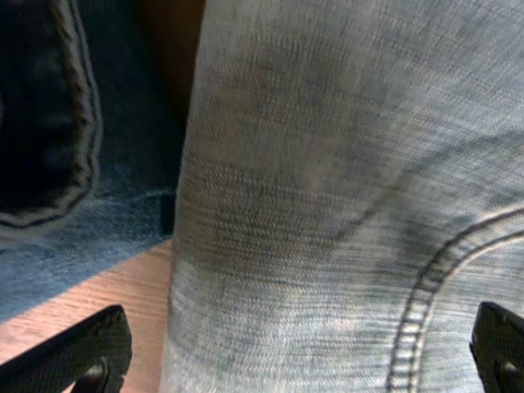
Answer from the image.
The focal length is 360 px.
[request] how far sideways is the light denim at pixel (416, 179) from the tool tip
Answer in metres. Roughly is fine. Tell me briefly.
[reply] About 0.03 metres right, I think.
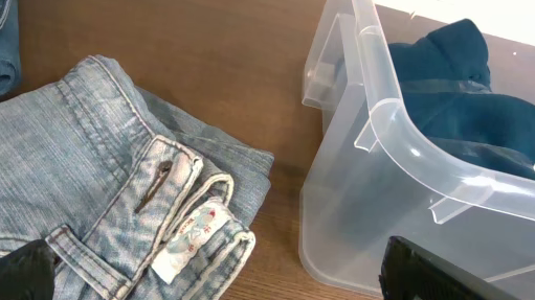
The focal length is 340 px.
[request] how far sideways is the container at pixel (388, 187) from the tool tip
Answer in metres. Roughly is fine. Tell me briefly.
[reply] About 0.07 metres right, I think.
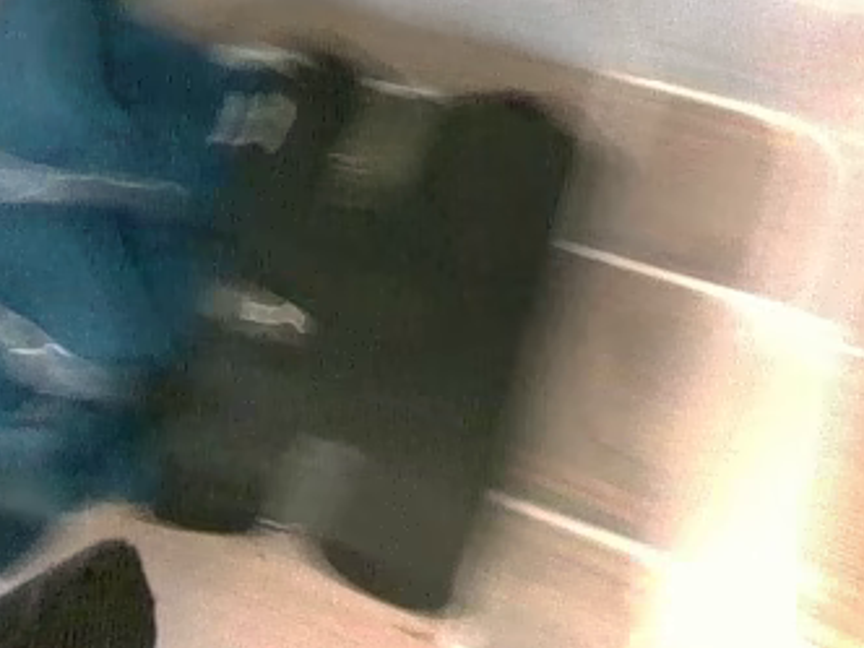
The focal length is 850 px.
[request] how far sideways is the container at pixel (774, 55) from the tool tip
Answer in metres. Roughly is fine. Tell me briefly.
[reply] About 0.09 metres right, I think.
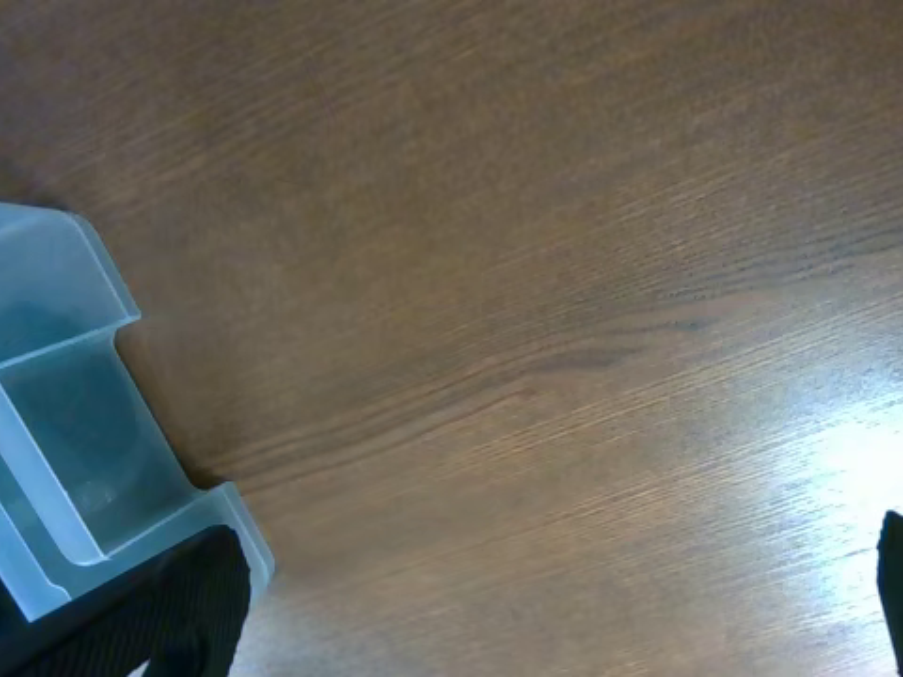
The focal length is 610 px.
[request] how far sideways is the container at pixel (76, 499) from the tool tip
Answer in metres. Roughly is fine. Tell me briefly.
[reply] About 0.20 metres left, I think.
